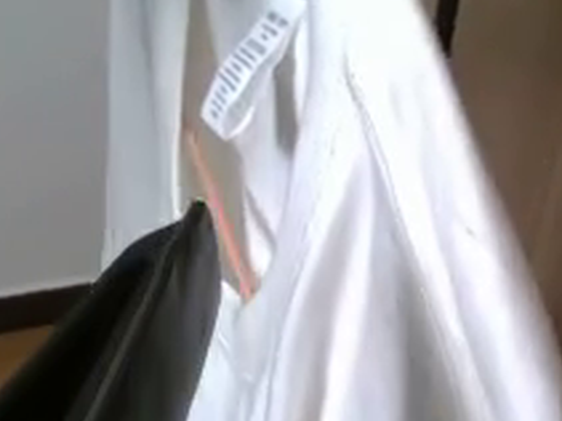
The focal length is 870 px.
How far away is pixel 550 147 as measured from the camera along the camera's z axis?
1095 mm

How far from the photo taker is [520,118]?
1.153 meters

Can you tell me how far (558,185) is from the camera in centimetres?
109.3

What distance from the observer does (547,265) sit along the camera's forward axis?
1.131 meters

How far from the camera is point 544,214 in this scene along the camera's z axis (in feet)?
3.729

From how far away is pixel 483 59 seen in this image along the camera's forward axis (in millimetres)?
1228
